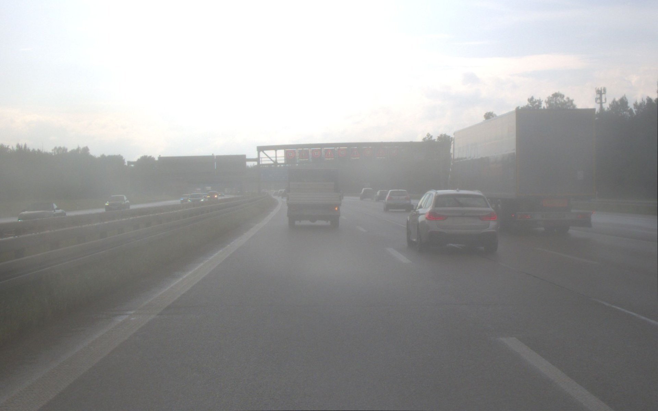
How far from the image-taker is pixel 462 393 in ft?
26.9

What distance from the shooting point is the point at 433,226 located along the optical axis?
83.7ft

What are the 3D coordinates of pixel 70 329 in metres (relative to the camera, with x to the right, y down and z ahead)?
(-2.61, 1.30, 11.96)

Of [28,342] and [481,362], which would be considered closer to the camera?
[481,362]

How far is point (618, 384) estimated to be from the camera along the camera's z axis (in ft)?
28.3

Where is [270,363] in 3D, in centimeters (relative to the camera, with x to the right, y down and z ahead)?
(-46, 132, 963)

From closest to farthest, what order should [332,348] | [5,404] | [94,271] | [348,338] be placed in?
[5,404] < [332,348] < [348,338] < [94,271]

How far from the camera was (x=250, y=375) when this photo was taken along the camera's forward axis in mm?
8967

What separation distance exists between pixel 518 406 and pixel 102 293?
8.63 m

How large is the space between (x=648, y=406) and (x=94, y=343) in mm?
5192

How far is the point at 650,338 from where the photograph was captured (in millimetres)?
11154

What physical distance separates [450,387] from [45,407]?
2844 millimetres

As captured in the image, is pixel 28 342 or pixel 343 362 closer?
pixel 343 362

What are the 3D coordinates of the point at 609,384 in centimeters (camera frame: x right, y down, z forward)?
(206, 133, 853)

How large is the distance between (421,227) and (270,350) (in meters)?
15.0

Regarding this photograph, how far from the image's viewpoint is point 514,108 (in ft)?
118

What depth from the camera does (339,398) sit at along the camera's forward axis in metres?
7.93

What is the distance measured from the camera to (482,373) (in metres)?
9.06

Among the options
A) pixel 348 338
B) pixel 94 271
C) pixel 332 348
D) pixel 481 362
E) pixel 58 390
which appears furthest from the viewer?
pixel 94 271

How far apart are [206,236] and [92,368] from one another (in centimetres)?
2088

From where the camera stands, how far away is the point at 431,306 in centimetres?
1434

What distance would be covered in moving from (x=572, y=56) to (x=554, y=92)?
46.9 inches

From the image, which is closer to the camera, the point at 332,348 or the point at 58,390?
the point at 58,390
